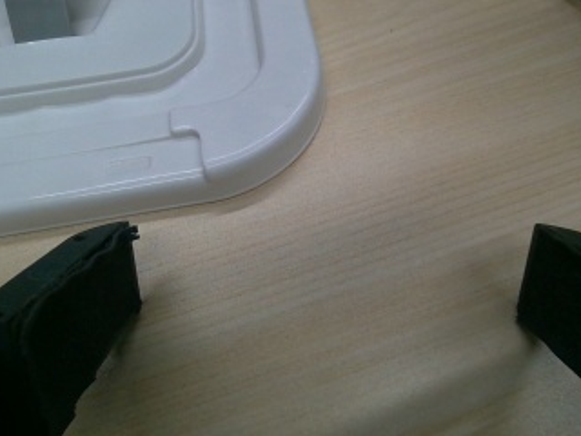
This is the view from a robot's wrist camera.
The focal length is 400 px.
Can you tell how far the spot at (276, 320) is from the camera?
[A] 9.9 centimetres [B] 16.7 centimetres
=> [A]
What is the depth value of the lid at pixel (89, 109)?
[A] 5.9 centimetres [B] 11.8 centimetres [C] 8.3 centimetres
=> [B]
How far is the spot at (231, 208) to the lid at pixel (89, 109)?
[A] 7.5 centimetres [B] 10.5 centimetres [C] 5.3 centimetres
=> [C]
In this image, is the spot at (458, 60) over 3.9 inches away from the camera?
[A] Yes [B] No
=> [A]
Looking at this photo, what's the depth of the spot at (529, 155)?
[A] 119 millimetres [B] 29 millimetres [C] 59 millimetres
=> [A]
